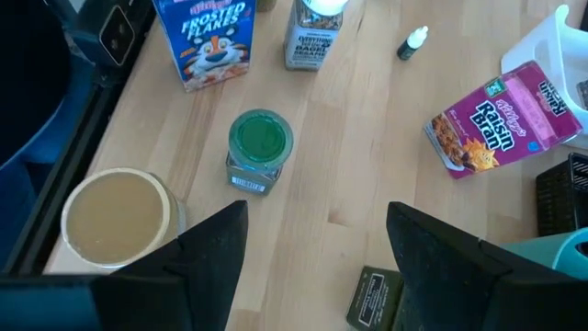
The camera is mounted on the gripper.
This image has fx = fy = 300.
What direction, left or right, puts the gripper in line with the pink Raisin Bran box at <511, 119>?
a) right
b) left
a
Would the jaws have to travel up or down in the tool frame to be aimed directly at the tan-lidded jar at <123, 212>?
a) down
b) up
a
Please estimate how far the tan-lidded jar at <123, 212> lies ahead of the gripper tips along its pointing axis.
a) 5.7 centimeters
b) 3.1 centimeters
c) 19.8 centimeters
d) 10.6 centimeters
a
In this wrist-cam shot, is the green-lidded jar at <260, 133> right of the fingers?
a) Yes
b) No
b
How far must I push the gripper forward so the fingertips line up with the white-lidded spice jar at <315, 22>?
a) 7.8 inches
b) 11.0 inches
a
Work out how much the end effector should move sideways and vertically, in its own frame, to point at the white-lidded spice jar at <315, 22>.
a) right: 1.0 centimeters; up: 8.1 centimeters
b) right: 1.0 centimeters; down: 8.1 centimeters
a
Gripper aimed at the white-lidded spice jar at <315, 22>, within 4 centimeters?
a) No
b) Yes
a
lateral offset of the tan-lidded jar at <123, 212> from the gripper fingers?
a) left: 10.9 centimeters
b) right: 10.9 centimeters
a
